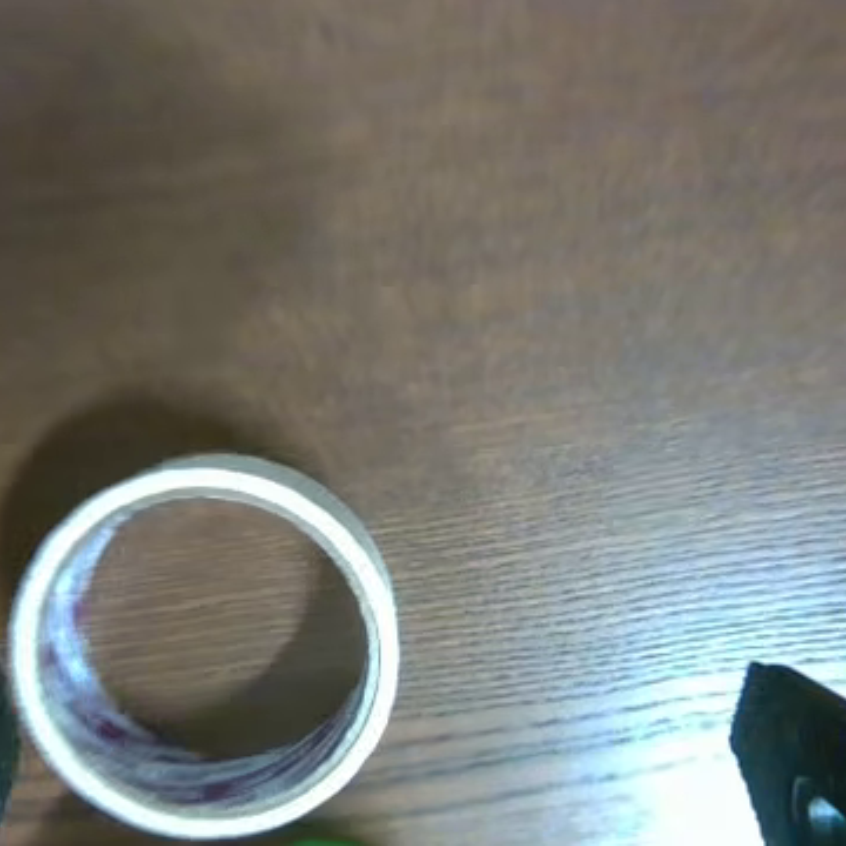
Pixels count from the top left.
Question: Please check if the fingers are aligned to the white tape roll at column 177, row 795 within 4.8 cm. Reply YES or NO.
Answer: NO

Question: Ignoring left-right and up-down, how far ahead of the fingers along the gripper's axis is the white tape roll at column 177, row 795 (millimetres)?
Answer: 60 mm forward.

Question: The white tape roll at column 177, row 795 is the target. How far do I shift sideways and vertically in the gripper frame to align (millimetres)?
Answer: 51 mm left, 91 mm down.

